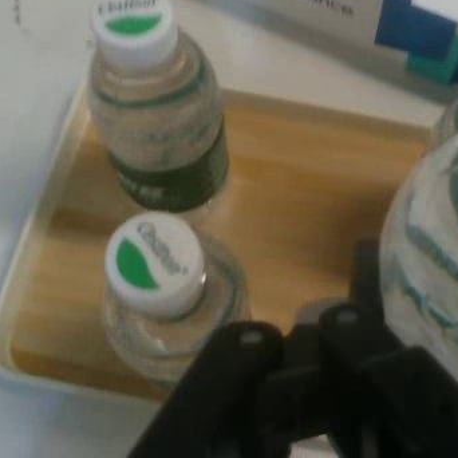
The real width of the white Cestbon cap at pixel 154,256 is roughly 1.3 in.
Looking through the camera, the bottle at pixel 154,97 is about 13.5 in away.
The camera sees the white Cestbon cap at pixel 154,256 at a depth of 10.9 in.
